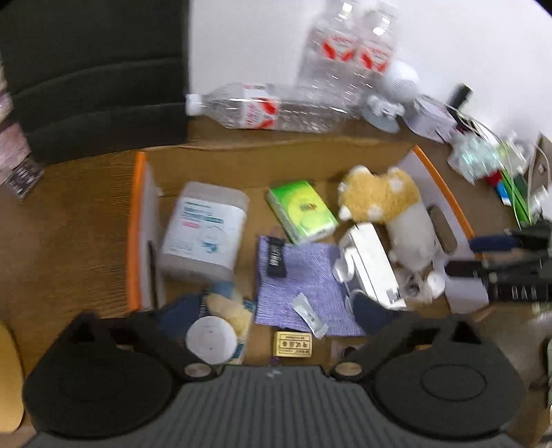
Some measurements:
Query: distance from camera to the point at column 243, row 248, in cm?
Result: 24.9
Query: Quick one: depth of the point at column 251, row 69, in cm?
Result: 35.5
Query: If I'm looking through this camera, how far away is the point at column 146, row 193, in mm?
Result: 200
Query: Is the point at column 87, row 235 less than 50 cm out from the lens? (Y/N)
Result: Y
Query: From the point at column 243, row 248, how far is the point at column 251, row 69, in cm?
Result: 29.6
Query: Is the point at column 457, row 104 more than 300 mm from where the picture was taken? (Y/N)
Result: Y
